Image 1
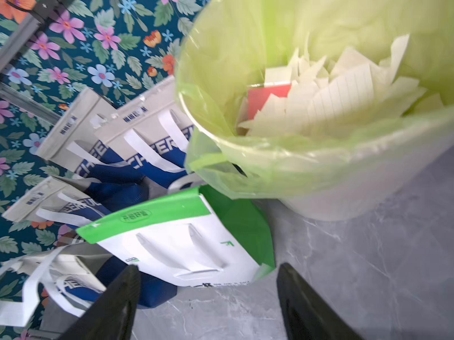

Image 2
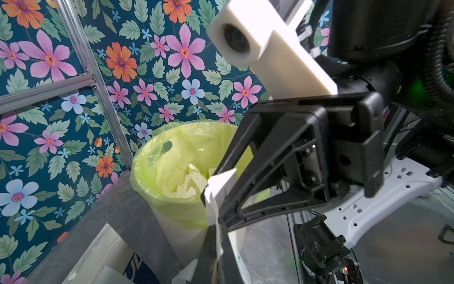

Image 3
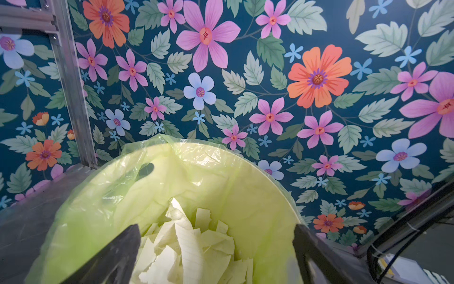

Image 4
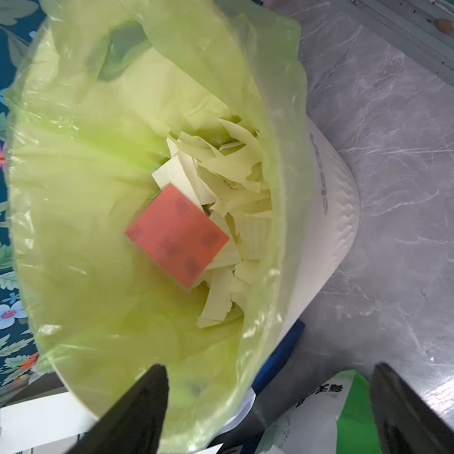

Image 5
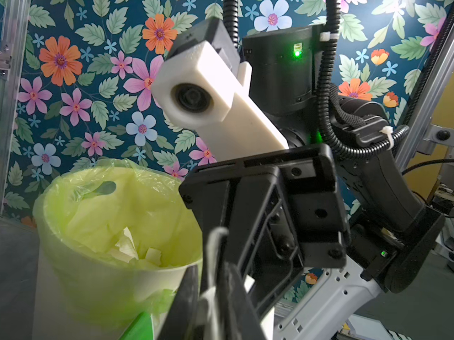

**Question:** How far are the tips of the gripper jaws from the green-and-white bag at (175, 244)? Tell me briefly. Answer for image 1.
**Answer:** 15.9 centimetres in a straight line.

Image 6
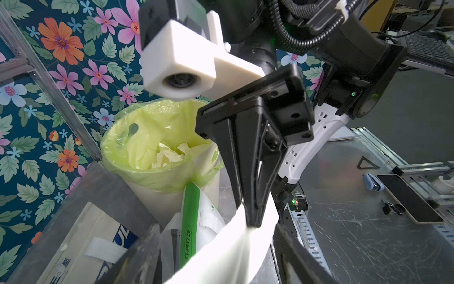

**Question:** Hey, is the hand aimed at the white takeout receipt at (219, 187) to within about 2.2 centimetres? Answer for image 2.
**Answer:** Yes.

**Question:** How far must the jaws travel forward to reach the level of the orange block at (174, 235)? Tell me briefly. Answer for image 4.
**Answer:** 20.4 centimetres.

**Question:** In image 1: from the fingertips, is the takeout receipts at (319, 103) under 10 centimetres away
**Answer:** No.

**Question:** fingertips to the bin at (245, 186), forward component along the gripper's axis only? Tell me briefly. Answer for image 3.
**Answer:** About 15.1 centimetres, forward only.

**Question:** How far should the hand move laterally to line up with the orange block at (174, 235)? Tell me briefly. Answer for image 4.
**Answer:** Close to 10.3 centimetres to the left.

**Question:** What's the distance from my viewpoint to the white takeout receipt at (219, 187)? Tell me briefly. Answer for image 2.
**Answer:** Close to 11.2 centimetres.

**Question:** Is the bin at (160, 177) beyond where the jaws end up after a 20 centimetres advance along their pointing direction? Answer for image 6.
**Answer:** No.

